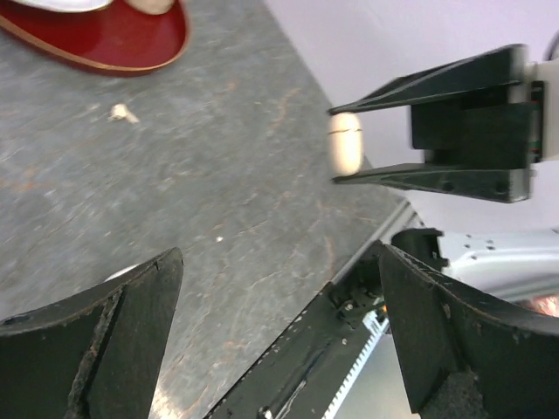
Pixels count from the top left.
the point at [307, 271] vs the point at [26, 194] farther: the point at [307, 271]
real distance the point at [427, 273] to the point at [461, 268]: 41.4 centimeters
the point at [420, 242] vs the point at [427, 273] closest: the point at [427, 273]
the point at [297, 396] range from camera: 42.7 centimeters
